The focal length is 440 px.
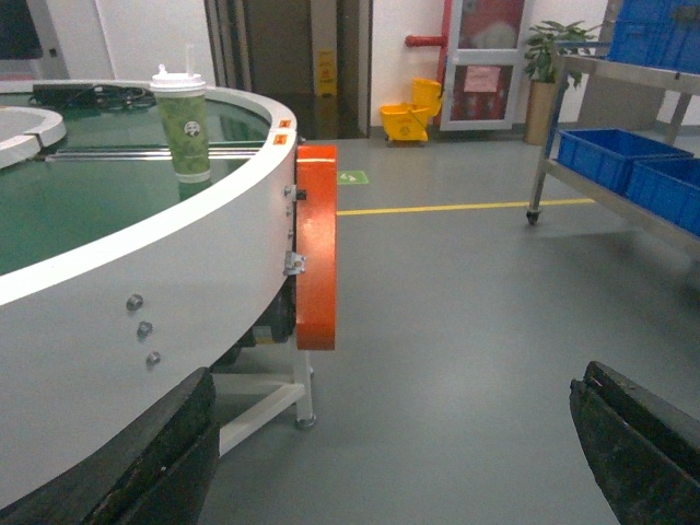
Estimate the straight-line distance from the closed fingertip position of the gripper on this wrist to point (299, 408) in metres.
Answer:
1.244

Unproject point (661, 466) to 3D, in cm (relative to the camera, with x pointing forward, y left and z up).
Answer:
(7.5, -5.1, -3.2)

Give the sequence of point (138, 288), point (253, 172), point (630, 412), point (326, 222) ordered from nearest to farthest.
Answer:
point (630, 412), point (138, 288), point (253, 172), point (326, 222)

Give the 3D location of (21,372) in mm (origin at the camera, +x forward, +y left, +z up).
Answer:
(436, 335, -97)

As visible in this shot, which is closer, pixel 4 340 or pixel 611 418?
pixel 611 418

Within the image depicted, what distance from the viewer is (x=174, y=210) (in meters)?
0.594

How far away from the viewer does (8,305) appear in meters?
0.408

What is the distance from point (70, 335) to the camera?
463 millimetres

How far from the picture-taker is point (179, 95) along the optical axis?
0.722 meters

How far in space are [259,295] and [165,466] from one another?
707mm

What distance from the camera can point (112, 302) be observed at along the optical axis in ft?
1.611

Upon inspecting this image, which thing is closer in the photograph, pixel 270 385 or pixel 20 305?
pixel 20 305

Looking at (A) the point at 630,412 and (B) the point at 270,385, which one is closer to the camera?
(A) the point at 630,412

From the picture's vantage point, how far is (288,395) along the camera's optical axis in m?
1.201

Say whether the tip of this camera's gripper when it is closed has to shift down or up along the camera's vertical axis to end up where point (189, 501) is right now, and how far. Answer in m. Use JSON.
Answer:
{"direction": "down", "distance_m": 0.028}

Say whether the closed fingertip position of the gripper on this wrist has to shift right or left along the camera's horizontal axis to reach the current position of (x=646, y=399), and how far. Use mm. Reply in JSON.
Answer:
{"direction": "right", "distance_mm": 53}

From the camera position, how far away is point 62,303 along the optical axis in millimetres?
447

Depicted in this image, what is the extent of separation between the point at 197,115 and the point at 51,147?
1.646ft

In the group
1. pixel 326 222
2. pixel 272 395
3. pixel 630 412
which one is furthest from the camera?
pixel 272 395

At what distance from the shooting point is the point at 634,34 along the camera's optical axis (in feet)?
6.224

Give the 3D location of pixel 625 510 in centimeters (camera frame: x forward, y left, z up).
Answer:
(8.7, -5.2, -4.6)

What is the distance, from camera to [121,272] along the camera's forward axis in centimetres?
49.2

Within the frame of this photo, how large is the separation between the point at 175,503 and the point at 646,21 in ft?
7.845

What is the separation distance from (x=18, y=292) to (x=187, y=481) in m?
0.439

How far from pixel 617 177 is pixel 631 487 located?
2.146 meters

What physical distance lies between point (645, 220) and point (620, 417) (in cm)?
198.6

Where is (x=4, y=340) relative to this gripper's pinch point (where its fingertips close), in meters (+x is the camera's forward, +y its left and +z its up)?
(0.315, 0.344, -0.040)
